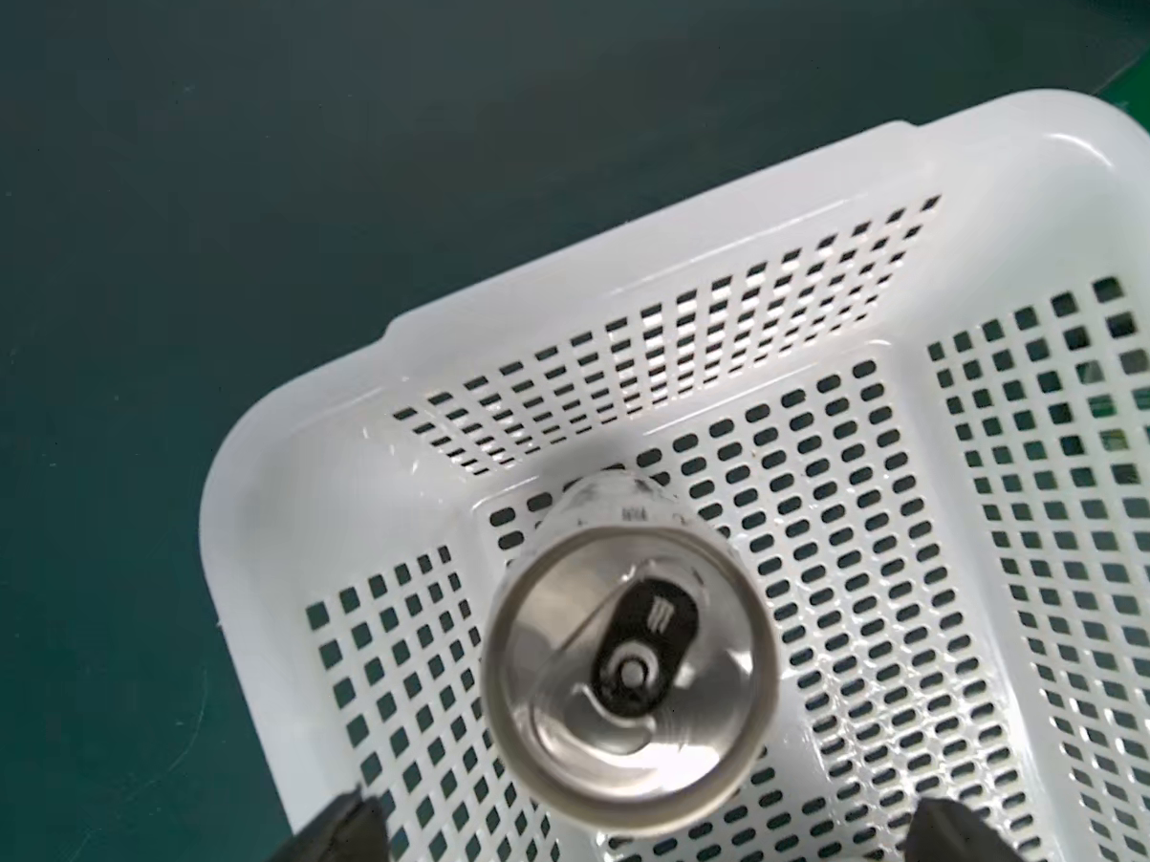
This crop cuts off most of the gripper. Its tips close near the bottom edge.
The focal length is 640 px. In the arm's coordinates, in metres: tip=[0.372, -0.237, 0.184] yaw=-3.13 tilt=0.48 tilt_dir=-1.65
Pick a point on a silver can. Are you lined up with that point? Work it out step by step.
Silver can: at (629, 671)
Going straight down, the gripper lands at: (644, 770)
Offset right in the image ≈ -0.003 m
Offset up in the image ≈ 0.017 m
Image right, in the arm's axes = (cos(yaw), sin(yaw)) = (cos(-3.13), sin(-3.13)) = (-1.000, -0.012)
Image up, in the arm's axes = (-sin(yaw), cos(yaw)) = (0.012, -1.000)
Move = offset right × image right + offset up × image up = -0.003 × (-1.000, -0.012) + 0.017 × (0.012, -1.000) = (0.003, -0.017) m
New position = tip + move = (0.372, -0.237) + (0.003, -0.017) = (0.375, -0.254) m
Length of the move = √(0.003² + (-0.017)²) = 0.017 m
Lined up (within 0.02 m)? 0.017 < 0.02, so yes
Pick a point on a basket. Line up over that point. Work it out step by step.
Basket: at (909, 353)
Going straight down, the gripper lands at: (644, 770)
Offset right in the image ≈ 0.110 m
Offset up in the image ≈ 0.097 m
Image right, in the arm's axes = (cos(yaw), sin(yaw)) = (cos(-3.13), sin(-3.13)) = (-1.000, -0.012)
Image up, in the arm's axes = (-sin(yaw), cos(yaw)) = (0.012, -1.000)
Move = offset right × image right + offset up × image up = 0.110 × (-1.000, -0.012) + 0.097 × (0.012, -1.000) = (-0.109, -0.098) m
New position = tip + move = (0.372, -0.237) + (-0.109, -0.098) = (0.263, -0.335) m
Length of the move = √((-0.109)² + (-0.098)²) = 0.147 m
Already lined up (within 0.02 m)? 0.147 ≥ 0.02, so no
